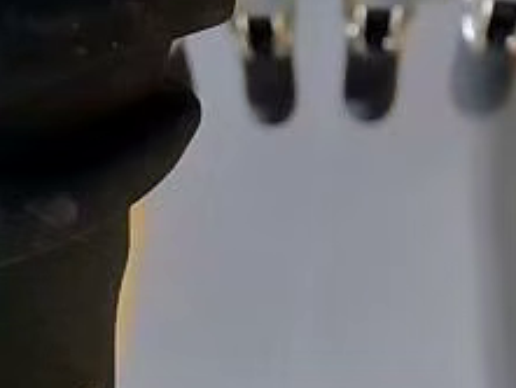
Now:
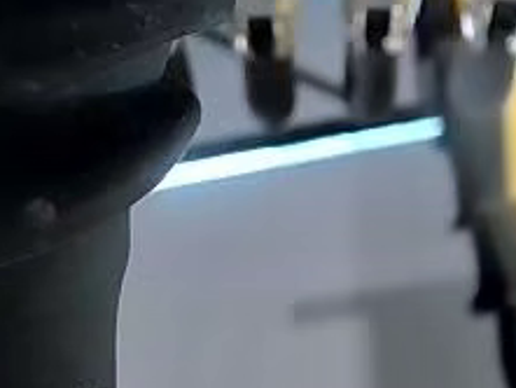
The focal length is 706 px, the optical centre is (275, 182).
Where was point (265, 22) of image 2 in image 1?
on the gripper
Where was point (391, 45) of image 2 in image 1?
on the gripper
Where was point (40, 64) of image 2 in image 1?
on the gripper
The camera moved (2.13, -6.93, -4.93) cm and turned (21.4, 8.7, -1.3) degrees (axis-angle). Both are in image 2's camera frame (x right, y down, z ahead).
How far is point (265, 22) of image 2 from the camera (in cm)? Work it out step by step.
In image 1: it moves with the camera, so can't triangulate
Depth by eye ≈ 16.6 cm
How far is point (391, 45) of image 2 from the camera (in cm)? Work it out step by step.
In image 1: it moves with the camera, so can't triangulate
Depth by eye ≈ 18.6 cm
